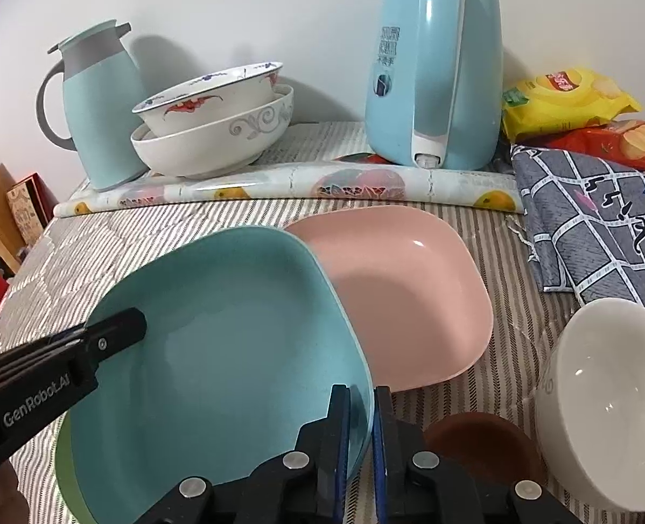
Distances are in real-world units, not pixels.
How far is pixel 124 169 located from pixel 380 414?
1.512ft

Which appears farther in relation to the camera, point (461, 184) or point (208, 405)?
point (461, 184)

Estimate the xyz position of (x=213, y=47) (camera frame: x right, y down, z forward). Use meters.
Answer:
(-0.160, -0.308, 0.381)

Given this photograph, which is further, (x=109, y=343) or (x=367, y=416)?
(x=109, y=343)

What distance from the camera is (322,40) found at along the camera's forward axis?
366mm

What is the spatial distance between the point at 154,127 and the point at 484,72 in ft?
1.072

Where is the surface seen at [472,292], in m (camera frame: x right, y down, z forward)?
(0.095, 0.017, 0.195)

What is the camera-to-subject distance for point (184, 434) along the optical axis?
139 millimetres

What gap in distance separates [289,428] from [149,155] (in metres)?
0.305

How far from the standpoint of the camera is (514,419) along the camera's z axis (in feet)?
0.509

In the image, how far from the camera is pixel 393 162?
32.8 centimetres

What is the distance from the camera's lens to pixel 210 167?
31.6 centimetres

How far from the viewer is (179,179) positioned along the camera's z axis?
1.120 feet

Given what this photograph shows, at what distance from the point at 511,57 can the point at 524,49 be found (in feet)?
0.076

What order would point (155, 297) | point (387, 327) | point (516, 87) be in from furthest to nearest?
point (516, 87) > point (387, 327) > point (155, 297)

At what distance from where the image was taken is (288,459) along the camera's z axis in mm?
72

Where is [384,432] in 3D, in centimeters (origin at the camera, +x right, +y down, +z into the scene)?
(1.7, 4.6, 8.1)

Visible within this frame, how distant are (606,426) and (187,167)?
41.6cm

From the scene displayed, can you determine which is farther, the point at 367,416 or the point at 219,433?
the point at 219,433

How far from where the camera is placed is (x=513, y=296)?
21.5 centimetres

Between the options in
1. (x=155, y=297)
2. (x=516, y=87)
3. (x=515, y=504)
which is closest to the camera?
(x=515, y=504)

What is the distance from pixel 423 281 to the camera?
233mm

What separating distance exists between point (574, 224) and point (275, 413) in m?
0.227
